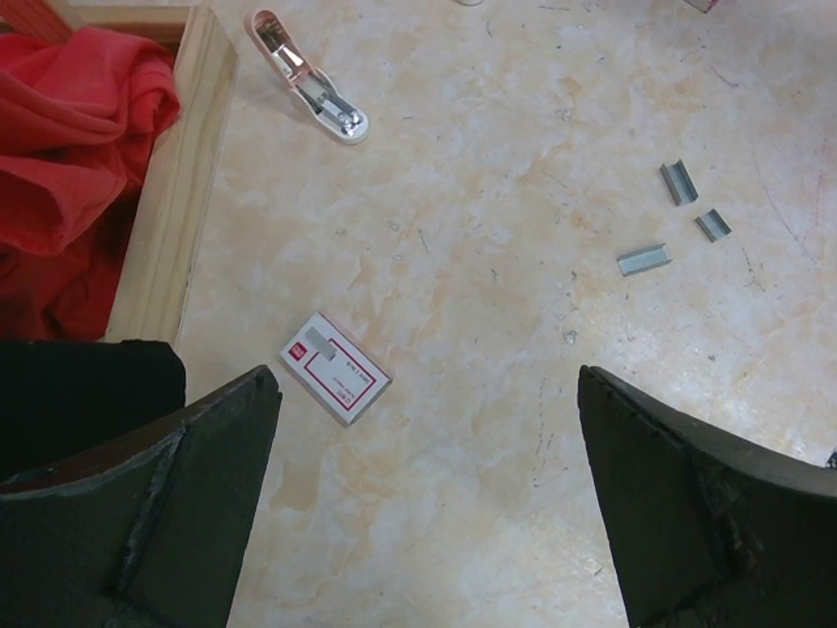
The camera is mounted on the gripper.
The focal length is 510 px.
Q1. How much do the fingers need to go left or right to get in line with the small box seen at (321, 356)?
[A] right by 70 mm
[B] left by 70 mm
A1. [B] left by 70 mm

Q2. Ignoring left-right and up-down, how far ahead of the fingers along the gripper's axis is the small box seen at (321, 356)?
[A] 190 mm
[B] 321 mm
[C] 112 mm
A2. [C] 112 mm

